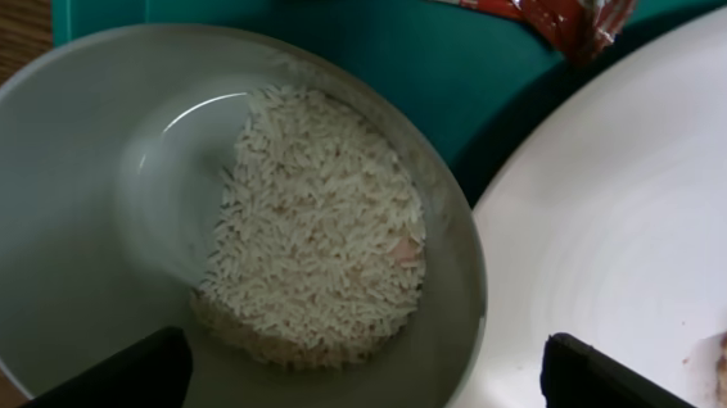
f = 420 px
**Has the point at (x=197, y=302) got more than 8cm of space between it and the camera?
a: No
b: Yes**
b

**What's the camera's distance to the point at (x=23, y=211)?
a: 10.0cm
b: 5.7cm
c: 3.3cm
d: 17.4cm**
a

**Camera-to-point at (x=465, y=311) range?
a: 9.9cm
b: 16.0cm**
a

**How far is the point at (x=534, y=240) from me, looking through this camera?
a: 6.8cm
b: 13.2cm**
b

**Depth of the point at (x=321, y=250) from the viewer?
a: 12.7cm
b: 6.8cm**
a

